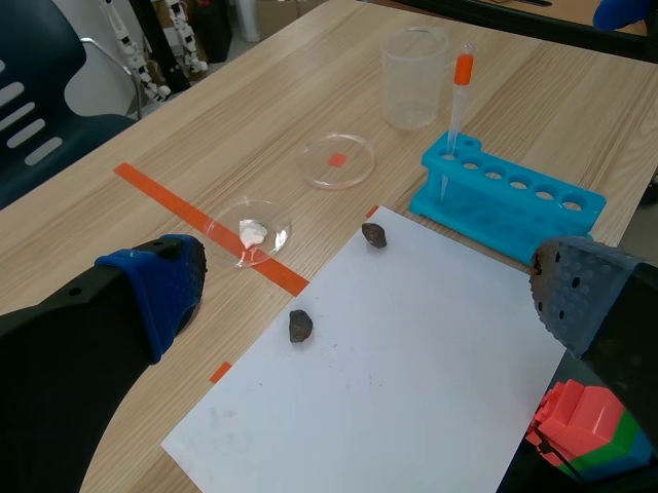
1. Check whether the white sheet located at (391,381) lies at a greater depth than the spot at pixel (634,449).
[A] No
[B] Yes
B
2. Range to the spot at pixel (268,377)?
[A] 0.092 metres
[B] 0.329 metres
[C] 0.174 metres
B
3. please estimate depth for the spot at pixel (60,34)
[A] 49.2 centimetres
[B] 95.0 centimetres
B
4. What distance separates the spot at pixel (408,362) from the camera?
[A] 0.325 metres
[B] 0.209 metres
A
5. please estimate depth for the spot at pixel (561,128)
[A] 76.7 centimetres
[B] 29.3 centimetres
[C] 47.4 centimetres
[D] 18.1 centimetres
C
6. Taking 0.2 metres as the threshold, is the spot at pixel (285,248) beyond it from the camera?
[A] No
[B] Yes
B
